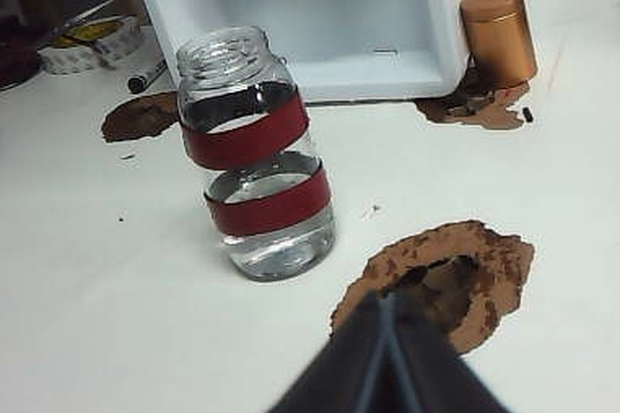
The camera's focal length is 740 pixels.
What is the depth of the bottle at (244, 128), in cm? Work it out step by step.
Actual span: about 13.5 cm
Edges: (213, 34), (294, 276)
Span in the image = sqrt((294 - 213)^2 + (276 - 34)^2) = 255 px
Distance from the camera = focal length * actual span / span in the image = 740 * 13.5 / 255 = 39.2 cm
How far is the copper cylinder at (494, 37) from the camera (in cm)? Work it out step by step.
Actual span: about 4.3 cm
Edges: (469, 43), (528, 31)
Span in the image = sqrt((528 - 469)^2 + (43 - 31)^2) = 60 px
Distance from the camera = focal length * actual span / span in the image = 740 * 4.3 / 60 = 53.0 cm
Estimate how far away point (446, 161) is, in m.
0.472
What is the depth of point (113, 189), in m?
0.539
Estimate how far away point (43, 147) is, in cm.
64.8
